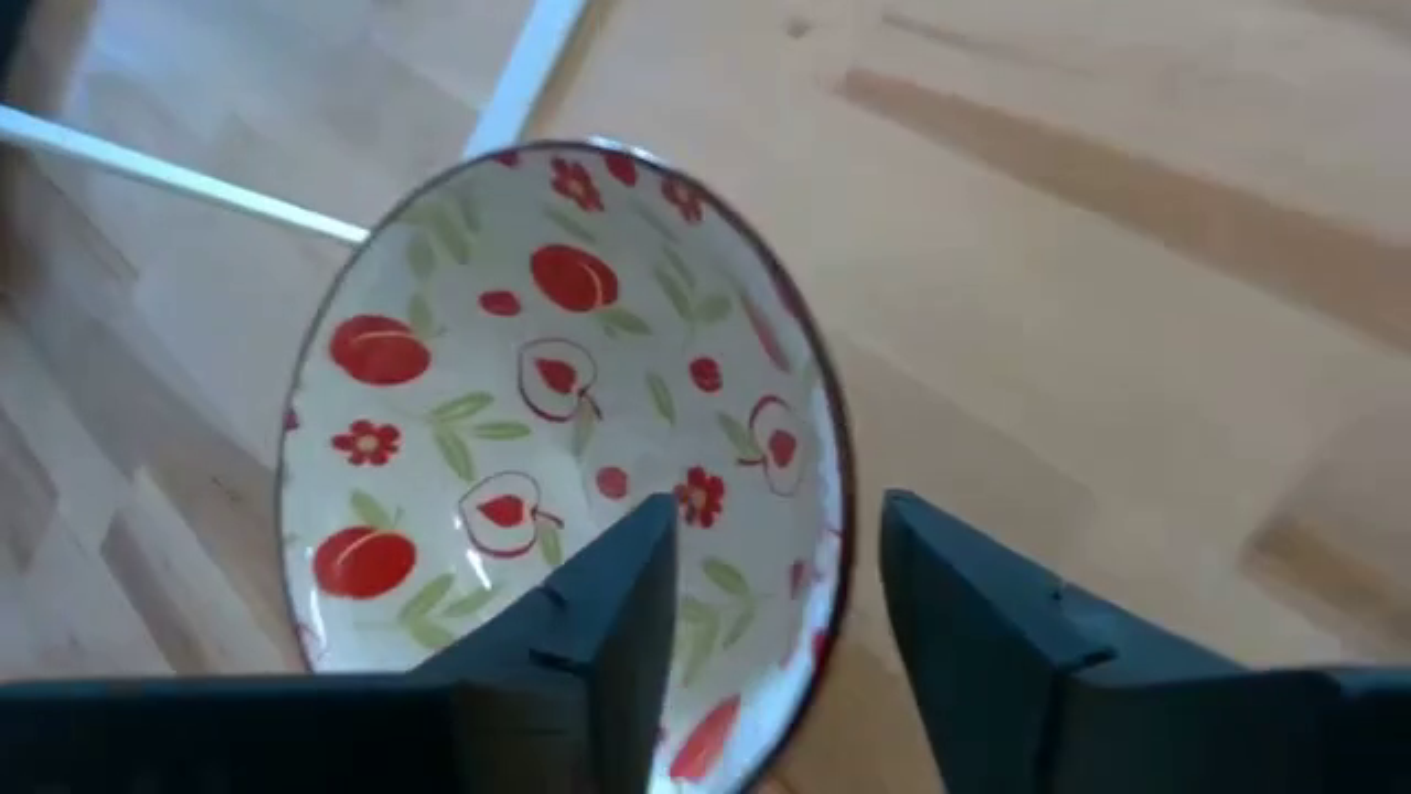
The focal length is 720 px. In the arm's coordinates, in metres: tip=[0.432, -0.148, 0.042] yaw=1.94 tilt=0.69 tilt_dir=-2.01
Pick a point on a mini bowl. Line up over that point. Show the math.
Mini bowl: pixel (552, 442)
Spot straight below the gripper: (880, 510)
Error right in the picture ≈ -0.075 m
Error up in the picture ≈ 0.016 m
Picture right, in the arm's axes = (cos(yaw), sin(yaw)) = (cos(1.94), sin(1.94)) = (-0.361, 0.933)
Picture up, in the arm's axes = (-sin(yaw), cos(yaw)) = (-0.933, -0.361)
Move = error right · picture right + error up · picture up = -0.075 · (-0.361, 0.933) + 0.016 · (-0.933, -0.361) = (0.012, -0.076) m
Target = tip + move = (0.432, -0.148) + (0.012, -0.076) = (0.444, -0.224) m
Length of the move = √(0.012² + (-0.076)²) = 0.077 m
Already lined up (within 0.02 m)? 0.077 ≥ 0.02, so no
